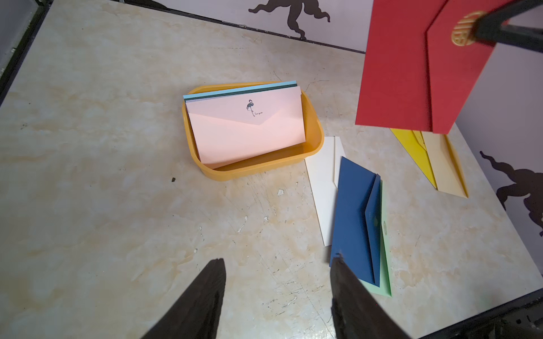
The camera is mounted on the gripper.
In the camera's view, which direction should the gripper travel to get farther from the red envelope seen at x=425, y=61, left or right?
Answer: left
Starting a slow upward pan at the bottom of the picture, which would a viewer see before the other: the pale green envelope seen at x=383, y=290 or the navy envelope seen at x=357, y=239?
Answer: the pale green envelope
When the red envelope seen at x=425, y=61 is dragged toward the photo's centre, which side of it leads, right or left?
Answer: left
Judging sizes from this photo as if everything were the same distance away, would you underestimate or overestimate the size of the red envelope seen at x=425, y=61 relative to the pale green envelope seen at x=383, y=290?
Answer: overestimate
Rotating the picture 90 degrees counterclockwise, which would sit farther right, the pale pink envelope seen at x=240, y=128 or the pale green envelope seen at x=383, y=290?
Answer: the pale green envelope
Which side edge of the image is the pale pink envelope seen at x=240, y=128 not nearer to than the pale green envelope seen at x=383, y=290, left or right?
Answer: right
